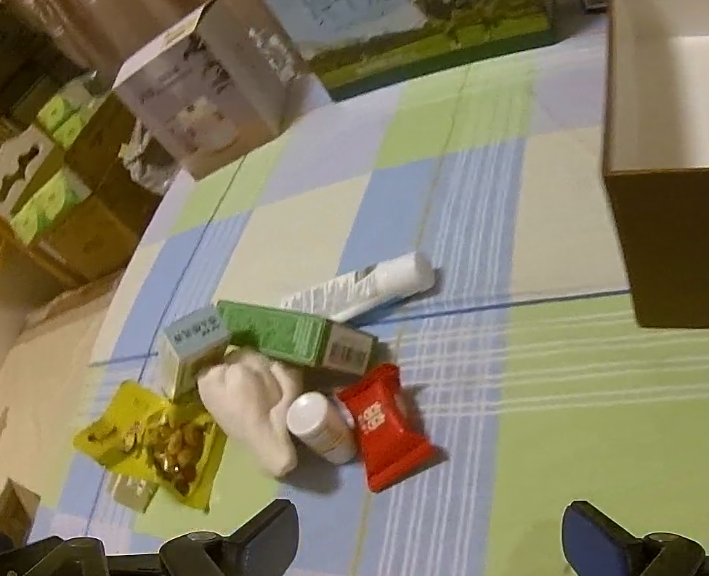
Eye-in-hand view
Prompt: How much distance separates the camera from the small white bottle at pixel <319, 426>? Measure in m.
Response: 0.297 meters.

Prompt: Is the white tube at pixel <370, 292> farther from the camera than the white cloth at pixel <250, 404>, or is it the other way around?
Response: The white tube.

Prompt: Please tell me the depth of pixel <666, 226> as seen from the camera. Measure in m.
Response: 0.209 meters.

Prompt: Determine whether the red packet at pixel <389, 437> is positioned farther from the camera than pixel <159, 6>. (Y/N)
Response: N.

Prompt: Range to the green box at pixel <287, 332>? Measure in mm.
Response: 340 millimeters.

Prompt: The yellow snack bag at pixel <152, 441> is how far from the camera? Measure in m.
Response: 0.365 meters.

